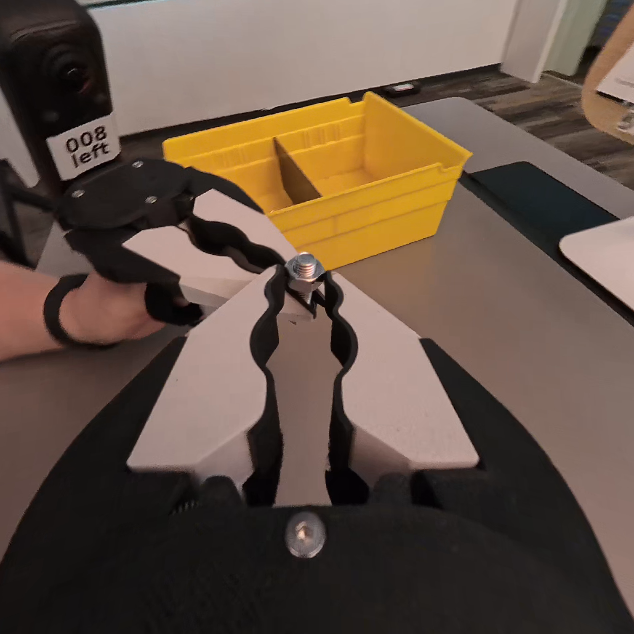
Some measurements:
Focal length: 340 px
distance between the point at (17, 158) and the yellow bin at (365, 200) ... 267.9 centimeters
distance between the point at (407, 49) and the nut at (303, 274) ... 324.1 centimeters
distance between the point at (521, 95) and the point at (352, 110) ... 288.1 centimeters
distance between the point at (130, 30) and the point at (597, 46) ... 366.9 centimeters
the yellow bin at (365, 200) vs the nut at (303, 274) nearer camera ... the nut
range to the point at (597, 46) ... 280.5 centimeters
